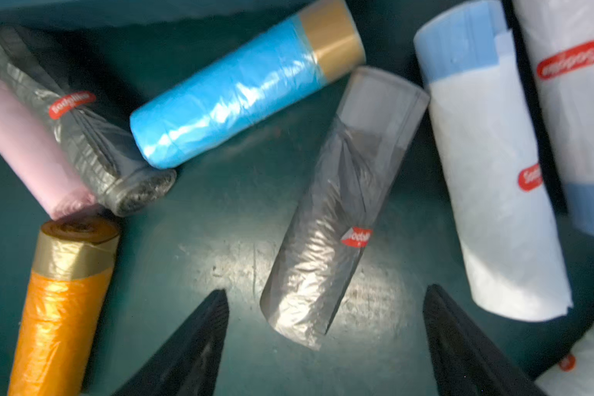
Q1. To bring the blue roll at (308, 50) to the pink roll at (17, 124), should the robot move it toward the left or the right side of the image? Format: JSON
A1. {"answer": "left"}

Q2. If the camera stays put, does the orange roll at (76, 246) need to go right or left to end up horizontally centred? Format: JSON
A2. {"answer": "right"}

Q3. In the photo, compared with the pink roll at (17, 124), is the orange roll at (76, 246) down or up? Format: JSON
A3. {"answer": "down"}

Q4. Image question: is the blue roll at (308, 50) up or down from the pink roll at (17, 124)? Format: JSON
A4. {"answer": "up"}

